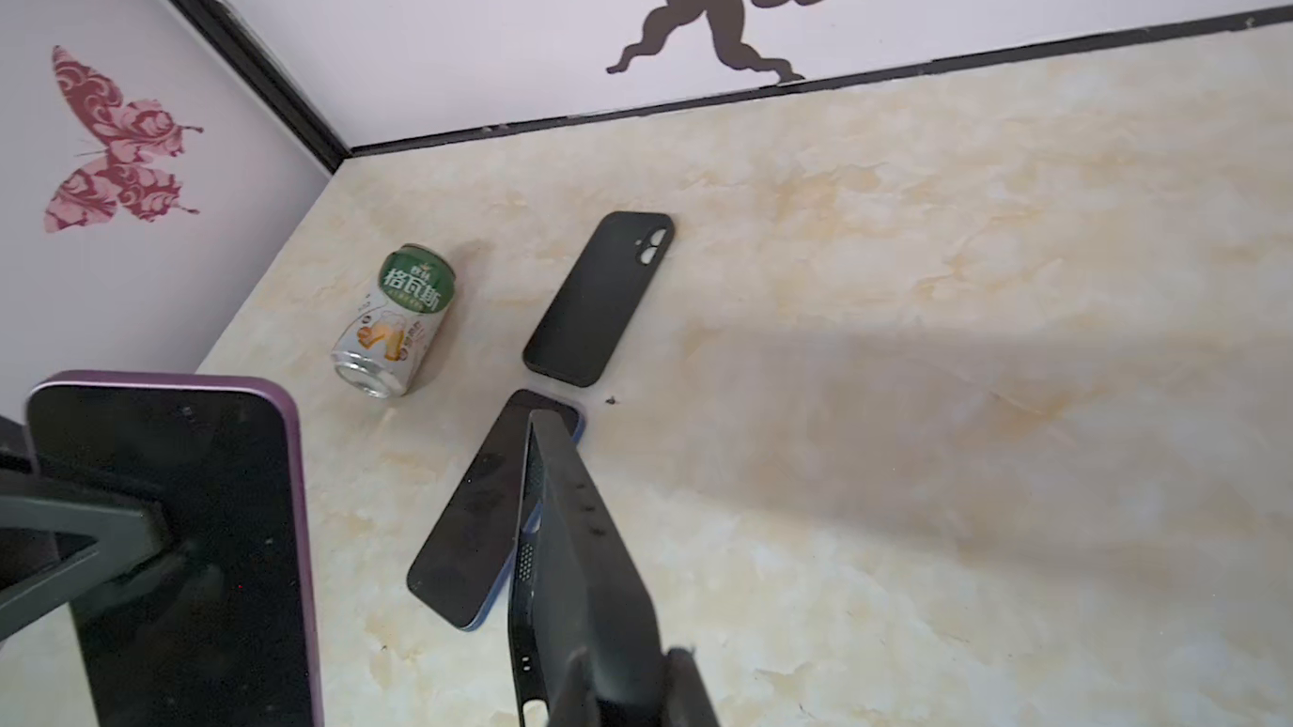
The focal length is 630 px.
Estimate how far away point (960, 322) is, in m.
0.37
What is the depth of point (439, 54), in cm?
70.7
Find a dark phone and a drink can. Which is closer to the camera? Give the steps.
Dark phone: pixel (475, 511), depth ≈ 42.6 cm
Drink can: pixel (394, 321), depth ≈ 50.5 cm
Depths: 42.6 < 50.5
Closer: dark phone
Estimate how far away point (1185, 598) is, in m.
0.26
